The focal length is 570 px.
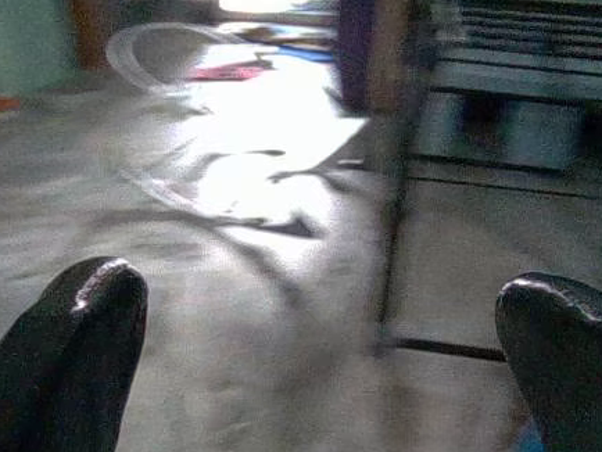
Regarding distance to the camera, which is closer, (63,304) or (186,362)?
(63,304)

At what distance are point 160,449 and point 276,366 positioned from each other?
0.796 feet

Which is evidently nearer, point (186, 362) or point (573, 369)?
point (573, 369)

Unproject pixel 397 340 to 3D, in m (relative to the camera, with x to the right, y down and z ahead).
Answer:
(0.166, 0.198, 0.964)

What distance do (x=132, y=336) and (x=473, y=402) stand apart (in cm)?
94.1

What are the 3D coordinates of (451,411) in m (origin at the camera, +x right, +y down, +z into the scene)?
(0.250, 0.308, 0.918)

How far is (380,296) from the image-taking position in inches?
37.63

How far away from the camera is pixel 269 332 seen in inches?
40.94

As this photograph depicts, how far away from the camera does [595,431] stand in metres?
0.074

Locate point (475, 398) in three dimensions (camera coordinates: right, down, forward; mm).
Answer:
(295, 293, 939)

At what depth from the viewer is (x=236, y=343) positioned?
1012 mm

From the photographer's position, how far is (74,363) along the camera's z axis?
68mm

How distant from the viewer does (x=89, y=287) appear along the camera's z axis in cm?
8.3

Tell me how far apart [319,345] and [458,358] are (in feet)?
0.829

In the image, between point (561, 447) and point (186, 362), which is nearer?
point (561, 447)

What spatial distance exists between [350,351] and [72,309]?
96.8cm

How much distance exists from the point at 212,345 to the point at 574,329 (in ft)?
3.179

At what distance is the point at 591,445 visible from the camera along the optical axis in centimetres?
7.4

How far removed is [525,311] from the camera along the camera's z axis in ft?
0.306

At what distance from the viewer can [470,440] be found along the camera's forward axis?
87.5 cm
